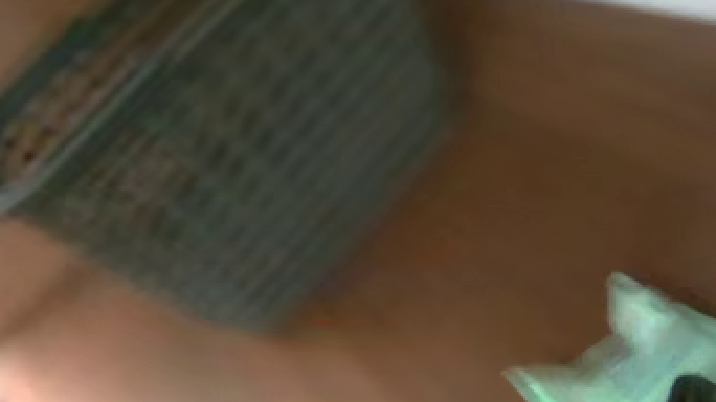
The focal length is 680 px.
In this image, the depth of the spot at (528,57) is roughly 679 millimeters.
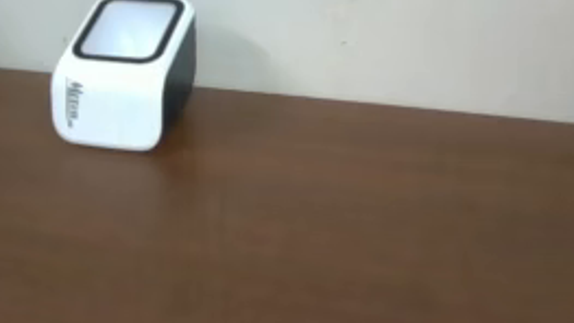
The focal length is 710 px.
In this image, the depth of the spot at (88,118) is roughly 539 millimeters.
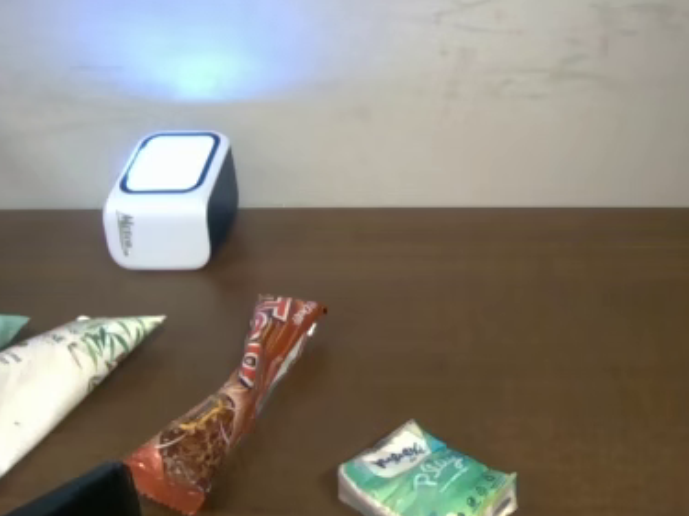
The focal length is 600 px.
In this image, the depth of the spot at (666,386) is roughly 358 millimeters.
